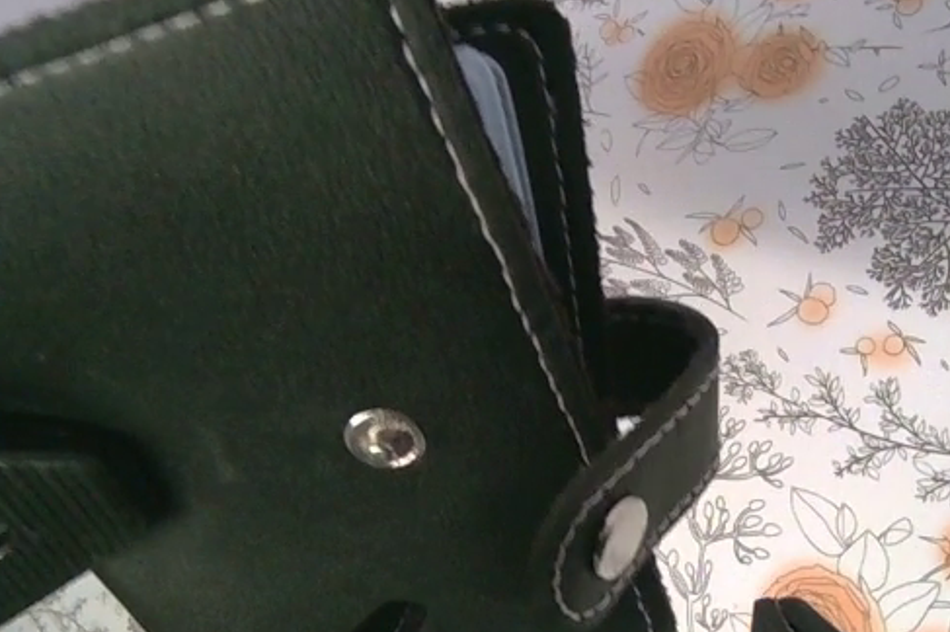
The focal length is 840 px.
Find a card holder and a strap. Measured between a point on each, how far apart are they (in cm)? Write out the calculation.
Card holder: pixel (155, 219), depth ≈ 7.7 cm
Strap: pixel (654, 465), depth ≈ 9.3 cm
Difference across the image ≈ 5.3 cm
Depth difference = 9.3 - 7.7 = 1.6 cm
Total distance = sqrt(difference across the image^2 + depth difference^2) = sqrt(5.3^2 + 1.6^2) = 5.5 cm
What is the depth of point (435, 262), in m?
0.08
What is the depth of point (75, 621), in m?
0.48
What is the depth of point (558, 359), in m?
0.09
